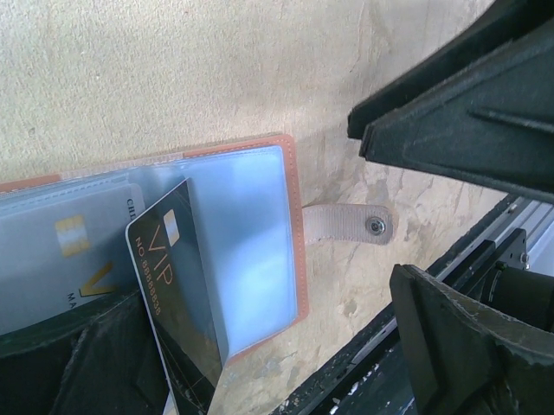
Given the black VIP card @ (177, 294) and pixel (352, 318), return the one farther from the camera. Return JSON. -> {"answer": "pixel (352, 318)"}
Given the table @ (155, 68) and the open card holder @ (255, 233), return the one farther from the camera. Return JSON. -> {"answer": "open card holder"}
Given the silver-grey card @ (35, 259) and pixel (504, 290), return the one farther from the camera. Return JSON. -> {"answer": "pixel (504, 290)"}
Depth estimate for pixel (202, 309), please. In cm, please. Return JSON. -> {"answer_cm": 15.3}
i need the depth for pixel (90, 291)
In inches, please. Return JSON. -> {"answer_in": 4.8}
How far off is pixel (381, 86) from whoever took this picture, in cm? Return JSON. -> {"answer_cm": 23.2}
